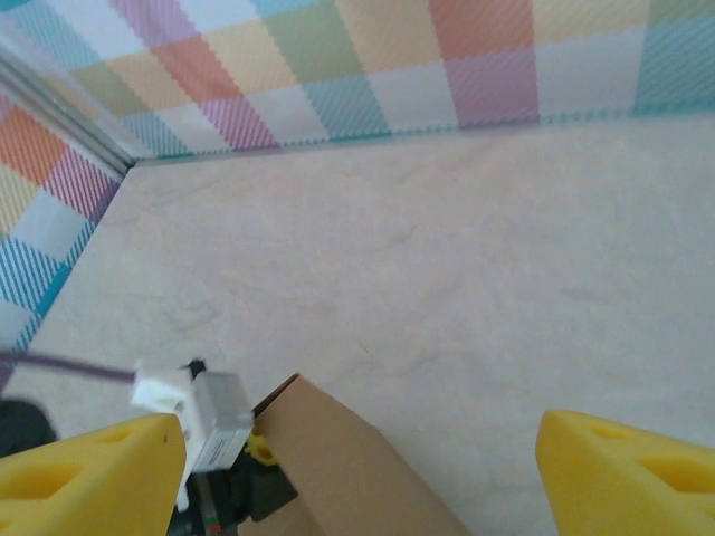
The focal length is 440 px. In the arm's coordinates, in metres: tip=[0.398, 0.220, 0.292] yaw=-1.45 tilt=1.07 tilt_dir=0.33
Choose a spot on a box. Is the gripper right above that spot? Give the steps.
Box: pixel (359, 488)
Spot straight below the gripper: (501, 514)
Error right in the picture ≈ -0.054 m
Error up in the picture ≈ 0.006 m
Picture right, in the arm's axes = (cos(yaw), sin(yaw)) = (cos(-1.45), sin(-1.45)) = (0.121, -0.993)
Picture up, in the arm's axes = (-sin(yaw), cos(yaw)) = (0.993, 0.121)
Move = error right × picture right + error up × picture up = -0.054 × (0.121, -0.993) + 0.006 × (0.993, 0.121) = (-0.001, 0.054) m
Goal = tip + move = (0.398, 0.220) + (-0.001, 0.054) = (0.397, 0.274) m
Length of the move = √((-0.001)² + 0.054²) = 0.054 m
Lined up (within 0.02 m)? 0.054 ≥ 0.02, so no
